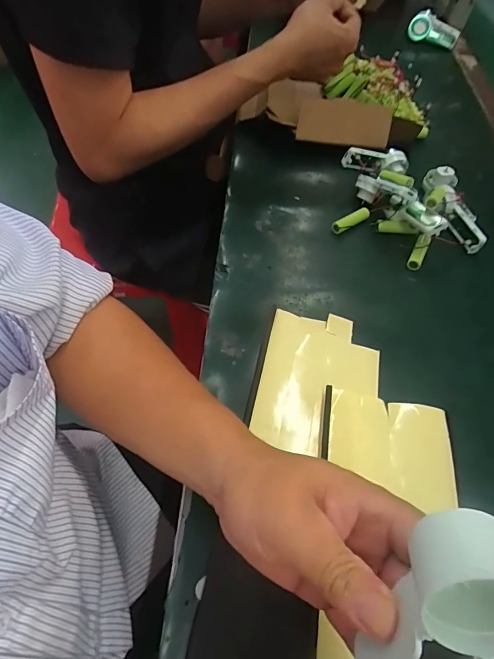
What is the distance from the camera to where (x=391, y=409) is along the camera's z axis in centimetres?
35.5

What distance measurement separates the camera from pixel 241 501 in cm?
20.7

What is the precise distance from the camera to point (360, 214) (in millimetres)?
490

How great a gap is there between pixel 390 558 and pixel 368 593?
0.034 metres

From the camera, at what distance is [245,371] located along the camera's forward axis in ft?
1.224

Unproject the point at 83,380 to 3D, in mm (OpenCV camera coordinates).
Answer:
(-115, 36, 290)

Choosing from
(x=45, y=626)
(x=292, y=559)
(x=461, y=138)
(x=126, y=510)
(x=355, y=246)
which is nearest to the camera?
(x=292, y=559)

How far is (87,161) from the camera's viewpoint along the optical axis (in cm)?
48.1

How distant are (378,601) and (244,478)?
0.266 ft

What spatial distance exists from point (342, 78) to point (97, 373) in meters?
0.627

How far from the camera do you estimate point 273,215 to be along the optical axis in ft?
1.612

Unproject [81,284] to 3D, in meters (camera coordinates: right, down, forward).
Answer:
(-0.124, -0.034, 0.311)

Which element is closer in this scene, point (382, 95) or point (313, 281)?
point (313, 281)

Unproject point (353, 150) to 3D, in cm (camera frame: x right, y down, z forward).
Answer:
(12.9, -21.7, 50.3)

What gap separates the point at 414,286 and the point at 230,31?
795 mm

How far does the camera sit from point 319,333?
39.4 centimetres

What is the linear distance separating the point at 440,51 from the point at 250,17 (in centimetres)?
38.9

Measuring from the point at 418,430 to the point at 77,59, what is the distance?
46.7 cm

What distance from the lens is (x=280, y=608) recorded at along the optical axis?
26.0cm

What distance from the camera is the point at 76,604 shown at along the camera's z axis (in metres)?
0.271

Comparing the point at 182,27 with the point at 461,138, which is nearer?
the point at 182,27

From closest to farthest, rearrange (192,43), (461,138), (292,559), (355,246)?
(292,559)
(355,246)
(192,43)
(461,138)
